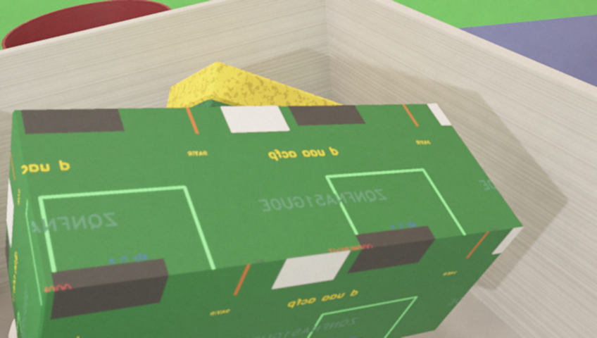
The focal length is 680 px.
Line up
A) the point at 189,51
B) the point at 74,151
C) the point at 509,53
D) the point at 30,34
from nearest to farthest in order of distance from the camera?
the point at 74,151
the point at 509,53
the point at 189,51
the point at 30,34

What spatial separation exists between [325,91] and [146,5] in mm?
306

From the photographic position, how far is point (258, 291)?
23.0cm

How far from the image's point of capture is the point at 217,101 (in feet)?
1.231

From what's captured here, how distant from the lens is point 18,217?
228 mm

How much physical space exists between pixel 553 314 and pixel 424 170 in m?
0.147

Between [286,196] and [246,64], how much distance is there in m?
0.265

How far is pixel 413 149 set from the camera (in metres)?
0.284

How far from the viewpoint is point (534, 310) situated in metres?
0.380

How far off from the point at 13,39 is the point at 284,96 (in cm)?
41.7

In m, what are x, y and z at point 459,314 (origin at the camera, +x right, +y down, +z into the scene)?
(0.100, 0.090, 0.421)

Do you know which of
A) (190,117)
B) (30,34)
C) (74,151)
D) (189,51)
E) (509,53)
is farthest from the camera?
(30,34)

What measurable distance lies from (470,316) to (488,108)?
13.6cm

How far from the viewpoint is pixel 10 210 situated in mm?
249

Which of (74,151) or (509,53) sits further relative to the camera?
(509,53)

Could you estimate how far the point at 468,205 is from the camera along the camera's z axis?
0.885 ft

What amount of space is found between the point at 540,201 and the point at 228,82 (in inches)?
7.01

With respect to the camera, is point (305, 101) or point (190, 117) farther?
point (305, 101)

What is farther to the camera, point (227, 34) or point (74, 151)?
point (227, 34)

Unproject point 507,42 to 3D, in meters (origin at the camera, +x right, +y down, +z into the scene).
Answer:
(0.243, -0.147, 0.791)

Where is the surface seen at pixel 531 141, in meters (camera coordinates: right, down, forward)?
(0.116, -0.014, 0.339)

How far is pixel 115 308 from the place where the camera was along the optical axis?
0.671ft

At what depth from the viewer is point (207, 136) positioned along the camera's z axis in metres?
0.249
